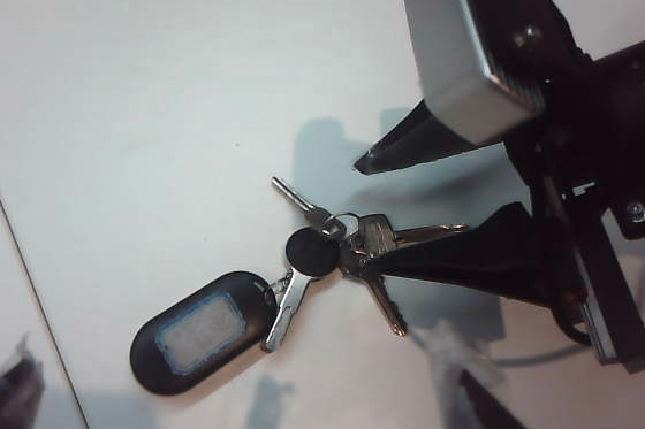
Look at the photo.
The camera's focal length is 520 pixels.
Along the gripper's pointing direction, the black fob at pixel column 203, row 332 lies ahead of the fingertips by 10 cm.
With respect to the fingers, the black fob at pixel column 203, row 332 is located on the left.
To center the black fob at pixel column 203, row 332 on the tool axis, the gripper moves 3 cm left and 10 cm down.
